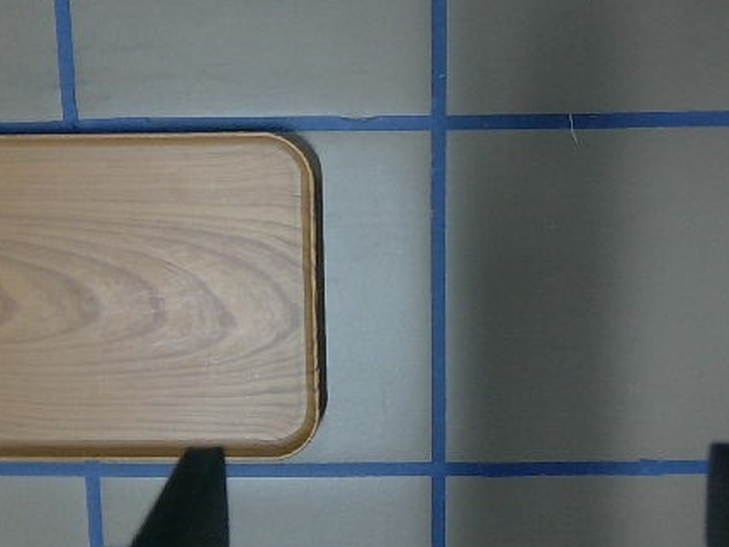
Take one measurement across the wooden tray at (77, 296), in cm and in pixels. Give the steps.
True size ≈ 22.4 cm
Edges: (86, 136), (86, 456)
Size in pixels = 456 - 136 = 320 px
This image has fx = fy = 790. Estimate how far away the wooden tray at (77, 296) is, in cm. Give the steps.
Depth = focal length × true size / size in pixels = 790 × 22.4 / 320 = 55.3 cm
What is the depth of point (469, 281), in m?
0.531
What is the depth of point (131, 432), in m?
0.546
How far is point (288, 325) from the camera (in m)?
0.534
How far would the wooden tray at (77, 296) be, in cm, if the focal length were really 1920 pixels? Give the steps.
Depth = focal length × true size / size in pixels = 1920 × 22.4 / 320 = 134.4 cm
